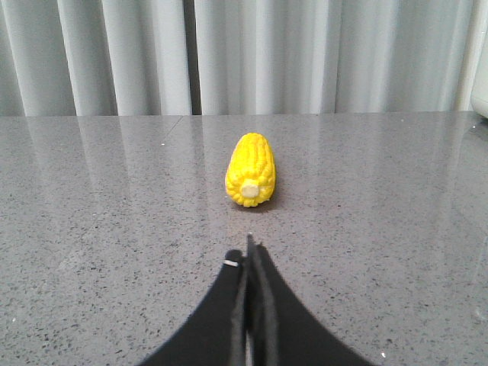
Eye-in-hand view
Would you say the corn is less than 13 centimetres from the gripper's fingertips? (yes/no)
no
